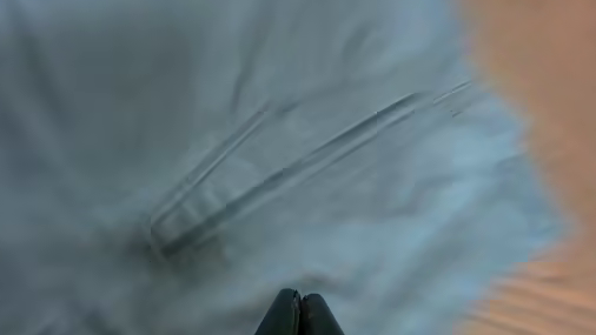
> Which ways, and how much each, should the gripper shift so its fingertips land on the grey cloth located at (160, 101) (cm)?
8.0 left, 1.4 up and 14.1 forward
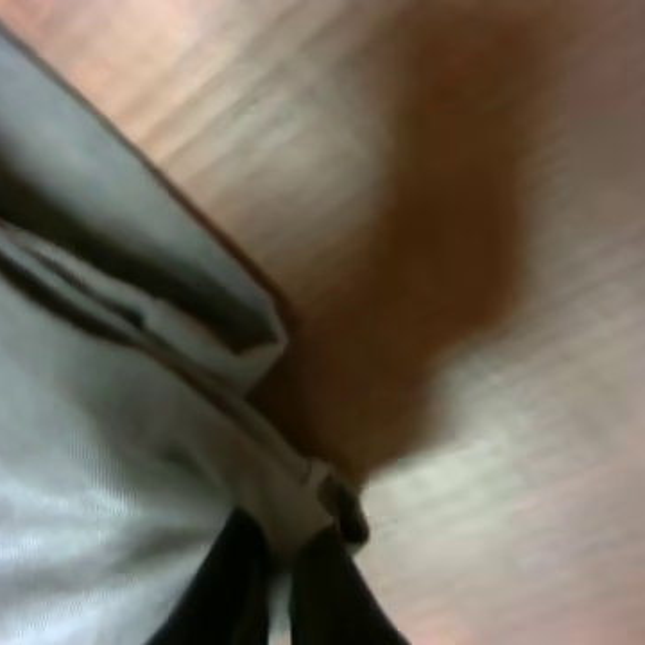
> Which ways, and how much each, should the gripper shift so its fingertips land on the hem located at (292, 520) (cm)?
0.2 right, 0.9 up and 0.6 back
